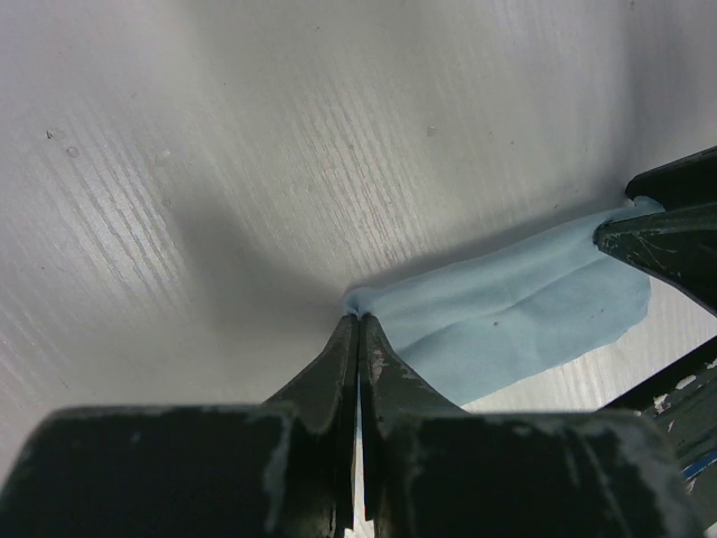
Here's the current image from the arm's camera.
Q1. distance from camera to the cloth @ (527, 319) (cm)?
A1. It's 17.1 cm away.

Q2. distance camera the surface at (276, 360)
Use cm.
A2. Approximately 14.7 cm.

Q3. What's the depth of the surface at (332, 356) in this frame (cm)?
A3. The surface at (332, 356) sits about 10.3 cm away.

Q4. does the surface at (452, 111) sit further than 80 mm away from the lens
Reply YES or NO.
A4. YES.

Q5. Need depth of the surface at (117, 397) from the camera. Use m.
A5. The camera is 0.134 m from the surface at (117, 397).

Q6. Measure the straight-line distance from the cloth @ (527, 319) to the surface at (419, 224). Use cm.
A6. roughly 6.2 cm

